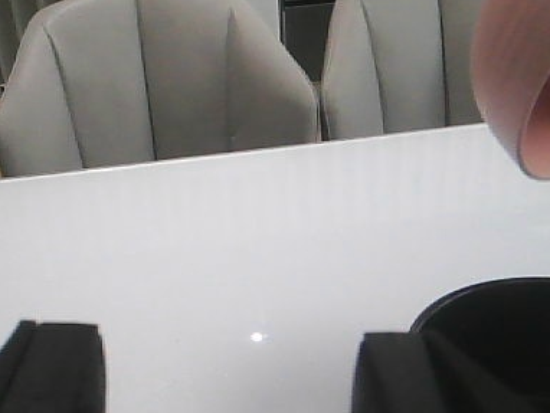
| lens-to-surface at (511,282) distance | 0.427m |
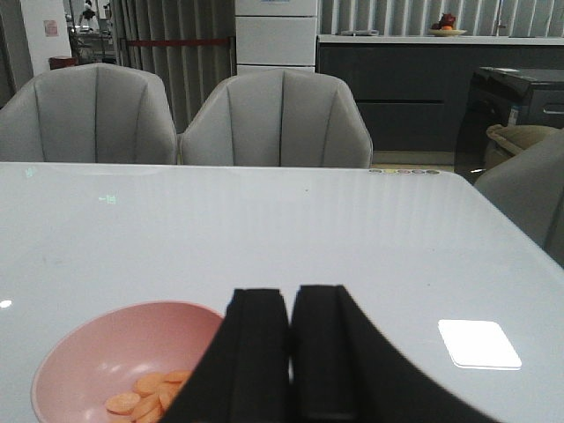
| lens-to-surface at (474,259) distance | 0.549m |
